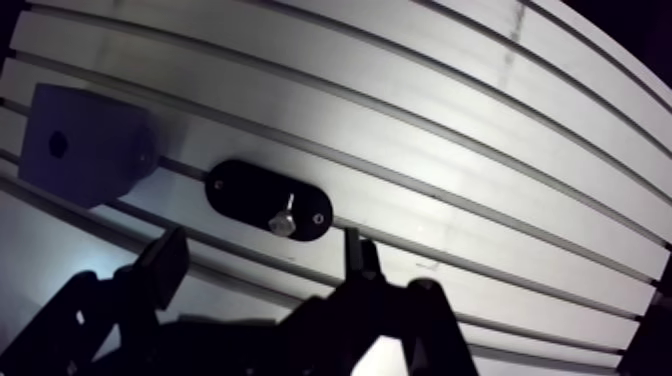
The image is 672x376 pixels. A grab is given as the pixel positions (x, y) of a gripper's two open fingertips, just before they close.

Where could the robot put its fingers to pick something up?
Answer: [[101, 209], [119, 93]]

